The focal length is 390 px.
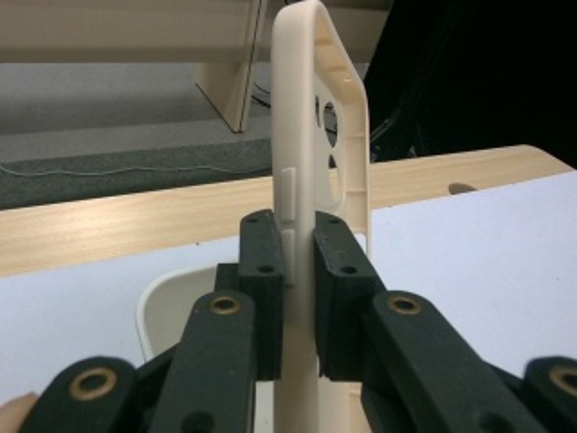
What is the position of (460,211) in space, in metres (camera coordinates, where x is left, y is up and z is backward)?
(-0.181, 0.005, -0.428)

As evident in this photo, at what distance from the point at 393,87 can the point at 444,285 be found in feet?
4.049

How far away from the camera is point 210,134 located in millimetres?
1703

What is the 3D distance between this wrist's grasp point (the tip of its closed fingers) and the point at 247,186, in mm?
311

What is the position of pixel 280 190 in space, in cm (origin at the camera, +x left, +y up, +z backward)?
(0.2, 0.7, -10.5)

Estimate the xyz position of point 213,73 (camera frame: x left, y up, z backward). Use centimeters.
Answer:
(35.1, 66.9, -179.8)

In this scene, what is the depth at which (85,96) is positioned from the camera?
171.6cm

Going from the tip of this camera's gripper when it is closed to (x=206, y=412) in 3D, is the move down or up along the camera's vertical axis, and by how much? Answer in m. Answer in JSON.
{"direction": "down", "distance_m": 0.017}

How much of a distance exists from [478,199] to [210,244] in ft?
1.028

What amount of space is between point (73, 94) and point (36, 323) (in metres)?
1.809

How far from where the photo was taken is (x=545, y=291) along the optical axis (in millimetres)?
362

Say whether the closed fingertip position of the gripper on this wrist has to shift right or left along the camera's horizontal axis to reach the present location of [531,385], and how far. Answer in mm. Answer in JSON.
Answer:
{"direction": "right", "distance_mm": 33}

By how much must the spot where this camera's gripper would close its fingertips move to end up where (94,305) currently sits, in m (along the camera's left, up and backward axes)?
(0.127, -0.051, -0.132)

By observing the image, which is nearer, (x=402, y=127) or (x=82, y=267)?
(x=82, y=267)

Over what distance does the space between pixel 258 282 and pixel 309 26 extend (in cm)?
7.2

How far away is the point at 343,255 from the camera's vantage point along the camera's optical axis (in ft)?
0.287

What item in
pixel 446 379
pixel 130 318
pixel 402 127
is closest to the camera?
pixel 446 379

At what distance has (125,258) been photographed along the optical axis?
11.02 inches

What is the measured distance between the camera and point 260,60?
5.007 ft

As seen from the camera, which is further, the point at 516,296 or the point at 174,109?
the point at 174,109

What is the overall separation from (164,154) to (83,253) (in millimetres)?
1300

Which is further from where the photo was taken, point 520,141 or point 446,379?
point 520,141

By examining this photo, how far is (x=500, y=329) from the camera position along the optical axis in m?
0.314

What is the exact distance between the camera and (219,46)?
1.365 metres

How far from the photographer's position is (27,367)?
0.207m

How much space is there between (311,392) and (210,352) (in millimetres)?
47

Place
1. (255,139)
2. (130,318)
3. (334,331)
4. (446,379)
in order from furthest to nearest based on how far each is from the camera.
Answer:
(255,139), (130,318), (334,331), (446,379)
